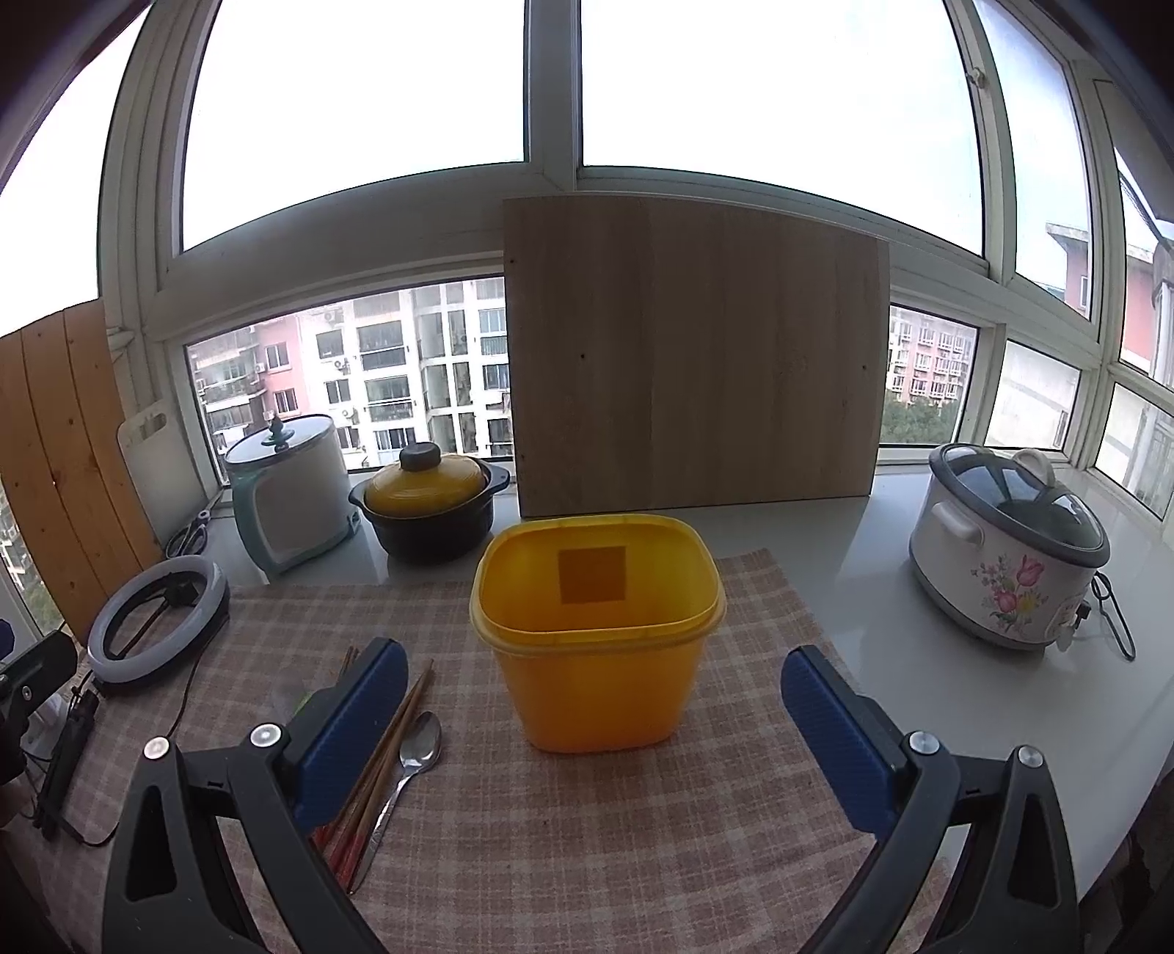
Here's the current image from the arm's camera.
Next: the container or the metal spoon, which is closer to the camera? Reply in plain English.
The container.
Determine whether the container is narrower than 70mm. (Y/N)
N
